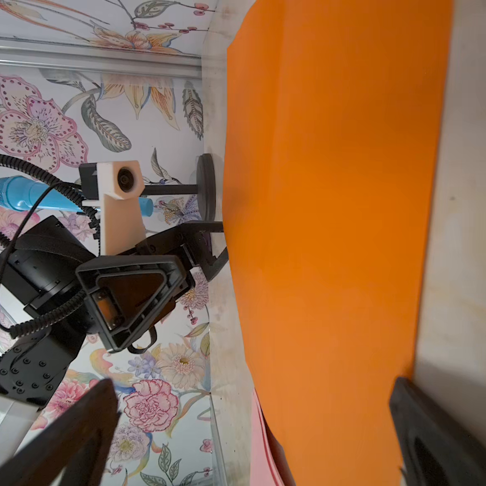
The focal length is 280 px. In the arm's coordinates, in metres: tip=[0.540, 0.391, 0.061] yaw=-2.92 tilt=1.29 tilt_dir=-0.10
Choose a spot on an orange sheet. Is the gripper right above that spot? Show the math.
Orange sheet: pixel (338, 68)
Where the gripper would land: (363, 377)
Offset right in the picture: about -0.021 m
Offset up in the picture: about 0.110 m
Picture right, in the arm's axes = (cos(yaw), sin(yaw)) = (cos(-2.92), sin(-2.92)) = (-0.976, -0.220)
Picture up, in the arm's axes = (-sin(yaw), cos(yaw)) = (0.220, -0.976)
Move = offset right * picture right + offset up * picture up = -0.021 * (-0.976, -0.220) + 0.110 * (0.220, -0.976) = (0.045, -0.103) m
Target = tip + move = (0.540, 0.391) + (0.045, -0.103) = (0.585, 0.288) m
Length of the move = sqrt(0.045^2 + (-0.103)^2) = 0.112 m
Lined up (within 0.02 m)? 0.112 >= 0.02, so no
